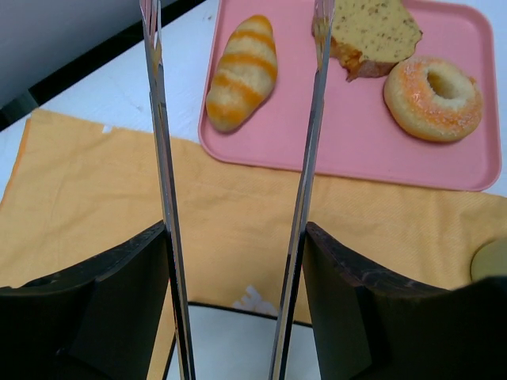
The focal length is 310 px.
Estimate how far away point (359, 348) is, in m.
0.07
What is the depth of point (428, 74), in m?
0.31
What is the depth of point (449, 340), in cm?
4.4
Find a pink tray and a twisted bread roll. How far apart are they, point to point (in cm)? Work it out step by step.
Pink tray: pixel (363, 146), depth ~ 32.0 cm
Twisted bread roll: pixel (243, 79), depth ~ 29.6 cm
Gap across the image ~ 13.7 cm
Depth gap = 32.0 - 29.6 = 2.4 cm
Distance = sqrt(gap across the image**2 + depth gap**2) = sqrt(13.7**2 + 2.4**2) = 13.9 cm
